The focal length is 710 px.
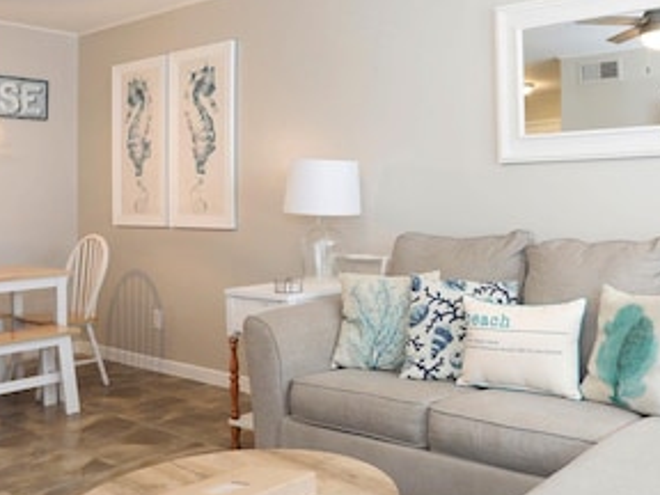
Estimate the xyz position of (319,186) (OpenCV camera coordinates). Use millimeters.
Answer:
(-35, -299, 3444)

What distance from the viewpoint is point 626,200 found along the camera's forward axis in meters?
2.71

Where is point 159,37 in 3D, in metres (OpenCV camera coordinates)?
(-1.12, -1.43, 4.93)

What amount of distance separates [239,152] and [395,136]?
3.99 ft

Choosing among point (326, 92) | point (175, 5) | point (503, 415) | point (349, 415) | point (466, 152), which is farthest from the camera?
point (175, 5)

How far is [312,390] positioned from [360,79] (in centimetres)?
175

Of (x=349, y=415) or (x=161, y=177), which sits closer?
(x=349, y=415)

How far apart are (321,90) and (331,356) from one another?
5.40 ft

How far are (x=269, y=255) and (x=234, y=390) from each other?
1170mm

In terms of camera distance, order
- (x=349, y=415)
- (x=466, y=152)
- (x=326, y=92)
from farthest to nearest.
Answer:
1. (x=326, y=92)
2. (x=466, y=152)
3. (x=349, y=415)

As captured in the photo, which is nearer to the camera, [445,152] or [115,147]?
[445,152]

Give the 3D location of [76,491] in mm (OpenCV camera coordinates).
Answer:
(-966, 948, 3094)

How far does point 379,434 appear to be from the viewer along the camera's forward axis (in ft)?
8.12

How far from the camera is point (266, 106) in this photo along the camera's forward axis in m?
4.21

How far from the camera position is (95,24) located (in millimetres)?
5312

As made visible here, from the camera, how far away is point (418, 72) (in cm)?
343

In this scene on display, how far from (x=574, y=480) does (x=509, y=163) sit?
178 cm

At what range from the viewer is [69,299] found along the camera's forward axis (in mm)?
5202

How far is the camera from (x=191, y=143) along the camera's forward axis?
471cm

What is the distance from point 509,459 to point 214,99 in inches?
124

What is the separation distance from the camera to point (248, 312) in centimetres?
331

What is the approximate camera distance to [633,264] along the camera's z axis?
7.83ft

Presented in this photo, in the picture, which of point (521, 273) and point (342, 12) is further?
point (342, 12)
